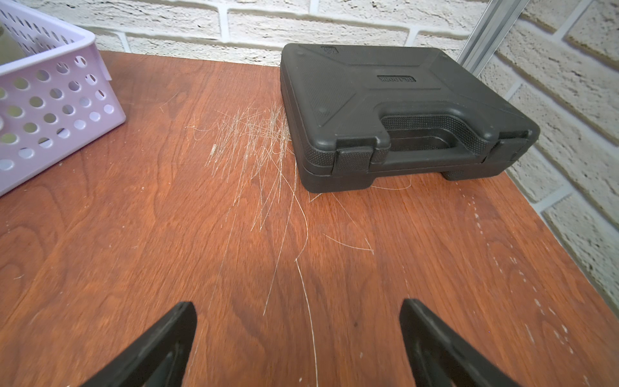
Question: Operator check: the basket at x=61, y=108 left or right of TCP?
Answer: left

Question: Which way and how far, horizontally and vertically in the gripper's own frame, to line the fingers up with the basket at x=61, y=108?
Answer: left by 21.3 centimetres, then up by 6.4 centimetres

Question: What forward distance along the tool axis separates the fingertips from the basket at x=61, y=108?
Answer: 13.7 centimetres

